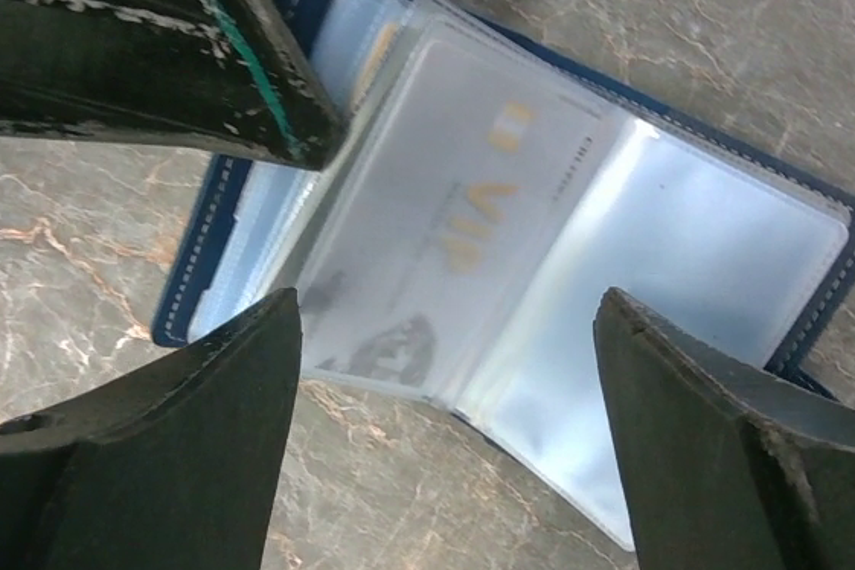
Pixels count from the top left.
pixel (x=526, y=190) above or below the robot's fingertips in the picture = above
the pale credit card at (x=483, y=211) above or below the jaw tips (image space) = above
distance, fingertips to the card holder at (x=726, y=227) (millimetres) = 65
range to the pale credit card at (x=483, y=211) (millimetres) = 159
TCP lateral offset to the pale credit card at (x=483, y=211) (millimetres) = right by 9
